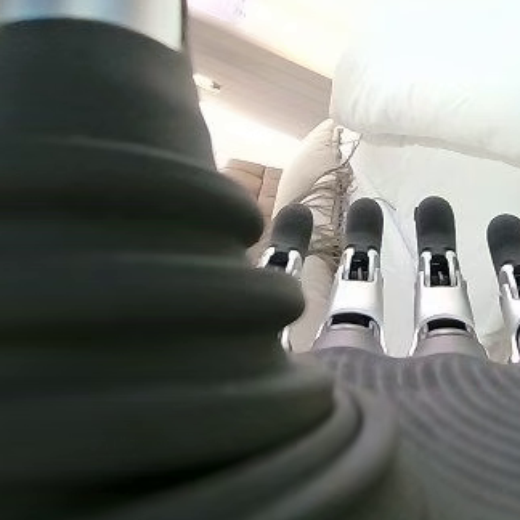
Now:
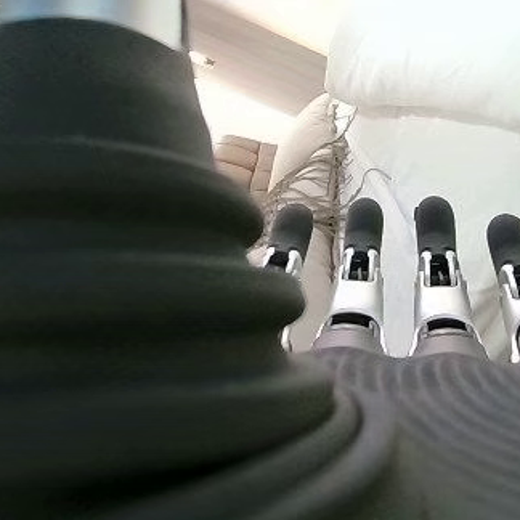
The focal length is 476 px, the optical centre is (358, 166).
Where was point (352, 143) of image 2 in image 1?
[356, 170]
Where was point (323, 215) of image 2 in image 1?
[326, 244]
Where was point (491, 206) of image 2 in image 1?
hidden
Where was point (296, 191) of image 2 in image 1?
hidden
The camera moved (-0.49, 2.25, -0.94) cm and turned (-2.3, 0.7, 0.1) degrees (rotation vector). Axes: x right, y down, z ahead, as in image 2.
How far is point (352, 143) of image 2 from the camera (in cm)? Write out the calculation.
Same point in image 1: (356, 170)
Lens distortion: small
Corrected for the turn = (356, 170) rotated by (2.3, -0.7, -0.1) degrees = (350, 151)
Shift in y = 151 - 143 = 8 px, too small to triangulate
Depth by eye ~ 149.3 cm
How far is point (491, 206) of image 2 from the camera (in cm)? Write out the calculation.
Same point in image 1: hidden, so can't triangulate
Depth by eye ~ 68.4 cm
